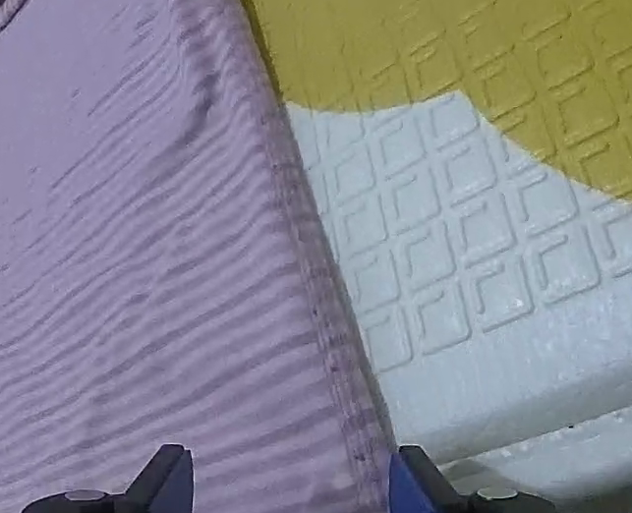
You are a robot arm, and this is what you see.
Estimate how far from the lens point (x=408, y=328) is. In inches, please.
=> Roughly 7.8 in.
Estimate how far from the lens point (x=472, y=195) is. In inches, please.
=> Roughly 7.6 in.
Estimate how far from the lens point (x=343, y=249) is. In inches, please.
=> Roughly 8.6 in.
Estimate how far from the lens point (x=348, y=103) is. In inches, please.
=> Roughly 9.1 in.
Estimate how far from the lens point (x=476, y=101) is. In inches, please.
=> Roughly 7.9 in.
